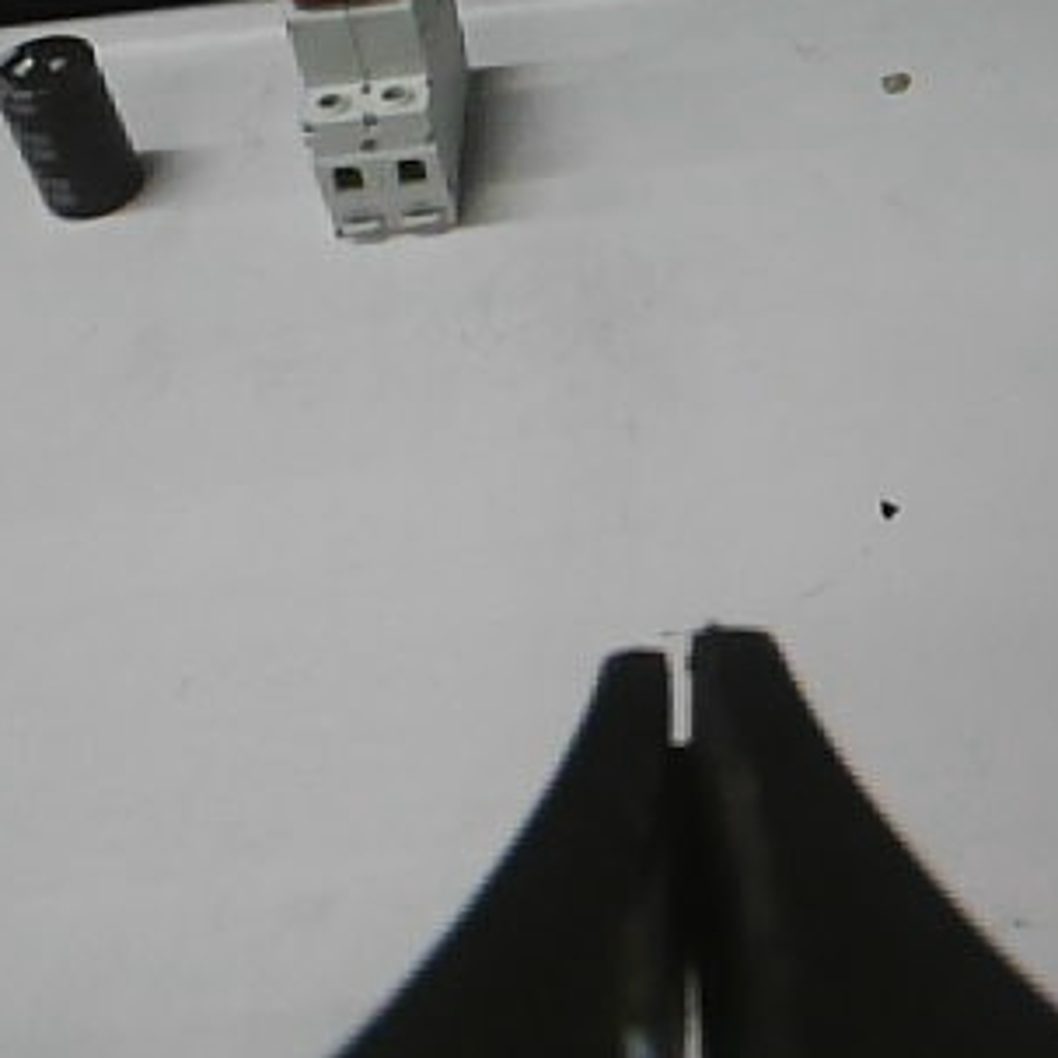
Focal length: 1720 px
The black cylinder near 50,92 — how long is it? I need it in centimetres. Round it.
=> 5 cm
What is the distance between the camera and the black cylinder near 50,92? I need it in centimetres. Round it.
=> 48 cm
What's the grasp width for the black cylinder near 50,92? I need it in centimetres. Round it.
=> 3 cm
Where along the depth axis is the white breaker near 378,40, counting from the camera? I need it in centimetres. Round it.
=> 46 cm
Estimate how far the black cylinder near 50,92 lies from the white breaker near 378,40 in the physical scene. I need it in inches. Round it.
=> 4 in
